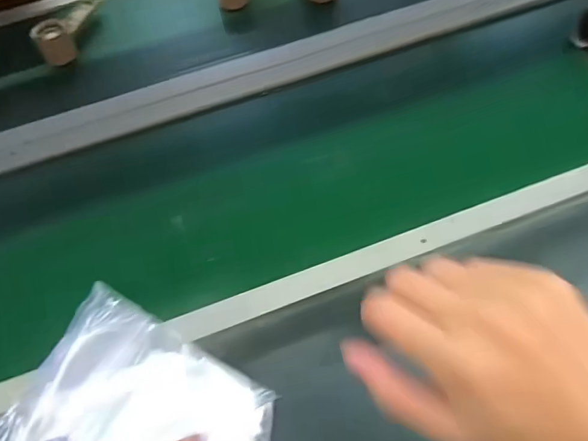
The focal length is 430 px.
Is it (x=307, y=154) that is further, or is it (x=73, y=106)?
(x=307, y=154)

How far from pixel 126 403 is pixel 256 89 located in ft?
2.763

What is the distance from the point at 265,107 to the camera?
1.092m

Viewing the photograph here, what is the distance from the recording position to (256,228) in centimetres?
108.4

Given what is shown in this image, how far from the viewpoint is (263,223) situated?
1.088 metres

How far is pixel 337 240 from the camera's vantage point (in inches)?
43.07

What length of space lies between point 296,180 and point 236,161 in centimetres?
15.9

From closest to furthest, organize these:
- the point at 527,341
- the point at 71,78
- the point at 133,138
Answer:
1. the point at 527,341
2. the point at 71,78
3. the point at 133,138

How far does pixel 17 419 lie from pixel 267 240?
714 millimetres

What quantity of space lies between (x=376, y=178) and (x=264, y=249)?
0.319 m

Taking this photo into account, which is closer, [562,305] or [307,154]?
[562,305]

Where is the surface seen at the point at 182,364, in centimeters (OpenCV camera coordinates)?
(-12.1, 15.5, 46.2)

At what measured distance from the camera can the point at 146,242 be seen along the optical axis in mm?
950

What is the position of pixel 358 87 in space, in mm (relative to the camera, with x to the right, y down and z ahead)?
(152, -322, 1068)

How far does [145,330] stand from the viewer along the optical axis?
46.6 cm

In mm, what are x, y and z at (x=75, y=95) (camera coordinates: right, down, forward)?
(-464, -266, 866)

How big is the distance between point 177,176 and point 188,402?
654 mm

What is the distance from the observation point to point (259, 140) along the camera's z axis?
109.1 centimetres

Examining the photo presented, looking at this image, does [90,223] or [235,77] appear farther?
[235,77]

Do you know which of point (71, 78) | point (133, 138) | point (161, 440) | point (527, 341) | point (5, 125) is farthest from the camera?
point (133, 138)

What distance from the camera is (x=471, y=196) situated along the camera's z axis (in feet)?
3.204

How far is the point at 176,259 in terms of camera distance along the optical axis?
998 mm

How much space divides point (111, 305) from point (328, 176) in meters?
0.727
